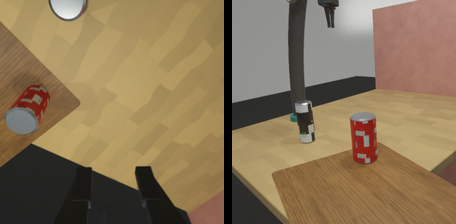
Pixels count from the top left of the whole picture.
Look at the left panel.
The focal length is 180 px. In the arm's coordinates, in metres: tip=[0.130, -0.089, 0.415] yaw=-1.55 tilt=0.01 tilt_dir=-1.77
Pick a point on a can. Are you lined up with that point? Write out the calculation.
Can: at (68, 9)
Going straight down, the gripper lands at: (100, 53)
Error right in the image ≈ -0.047 m
Error up in the image ≈ 0.091 m
Image right, in the arm's axes = (cos(yaw), sin(yaw)) = (cos(-1.55), sin(-1.55)) = (0.021, -1.000)
Image up, in the arm's axes = (-sin(yaw), cos(yaw)) = (1.000, 0.021)
Move = error right · image right + error up · image up = -0.047 · (0.021, -1.000) + 0.091 · (1.000, 0.021) = (0.090, 0.049) m
Goal = tip + move = (0.130, -0.089) + (0.090, 0.049) = (0.220, -0.040) m
Length of the move = √(0.090² + 0.049²) = 0.102 m
Lined up (within 0.02 m)? 0.102 ≥ 0.02, so no
